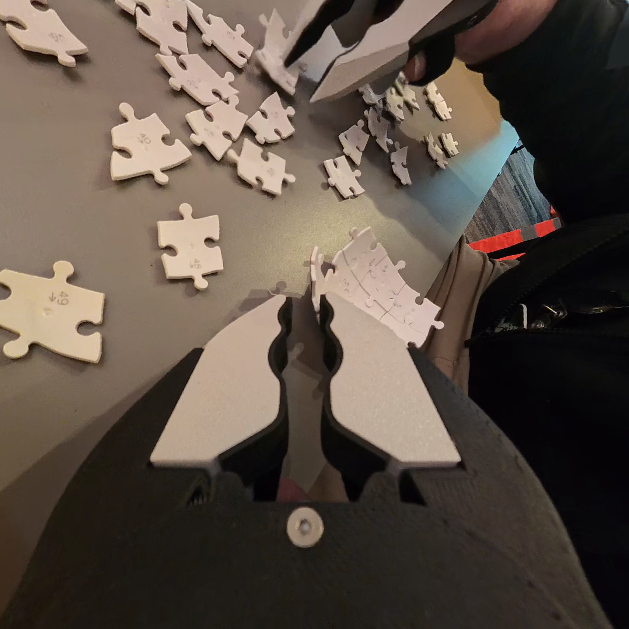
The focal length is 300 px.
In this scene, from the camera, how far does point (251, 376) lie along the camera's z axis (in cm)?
8.3

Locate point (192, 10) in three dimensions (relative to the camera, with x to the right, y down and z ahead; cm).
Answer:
(-6.8, -16.8, 16.6)

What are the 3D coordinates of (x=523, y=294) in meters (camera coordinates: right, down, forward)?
(0.202, -0.019, 0.294)

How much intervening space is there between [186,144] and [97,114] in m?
0.036

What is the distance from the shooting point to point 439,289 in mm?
323

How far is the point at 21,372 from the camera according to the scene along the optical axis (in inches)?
3.58

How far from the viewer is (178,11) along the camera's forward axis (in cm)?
16.1

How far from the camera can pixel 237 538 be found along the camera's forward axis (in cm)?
4.6

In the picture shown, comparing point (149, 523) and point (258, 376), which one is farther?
point (258, 376)

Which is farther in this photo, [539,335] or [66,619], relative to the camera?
[539,335]

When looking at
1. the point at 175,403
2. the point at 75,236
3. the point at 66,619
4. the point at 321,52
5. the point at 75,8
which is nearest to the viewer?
the point at 66,619

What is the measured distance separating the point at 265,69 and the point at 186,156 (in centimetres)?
10.0

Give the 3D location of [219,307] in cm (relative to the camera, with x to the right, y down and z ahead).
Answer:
(-4.4, -0.3, 13.7)

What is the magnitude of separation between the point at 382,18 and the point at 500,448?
0.284 meters

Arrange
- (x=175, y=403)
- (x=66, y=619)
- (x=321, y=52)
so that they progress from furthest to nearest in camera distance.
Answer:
1. (x=321, y=52)
2. (x=175, y=403)
3. (x=66, y=619)

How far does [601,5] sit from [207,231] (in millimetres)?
344

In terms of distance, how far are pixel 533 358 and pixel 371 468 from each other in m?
0.251

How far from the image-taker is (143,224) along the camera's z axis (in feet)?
0.412

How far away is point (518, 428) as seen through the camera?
0.240 metres

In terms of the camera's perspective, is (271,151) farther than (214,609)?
Yes

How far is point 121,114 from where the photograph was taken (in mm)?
131

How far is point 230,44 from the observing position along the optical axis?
7.07 inches

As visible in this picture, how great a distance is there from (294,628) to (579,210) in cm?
47.5
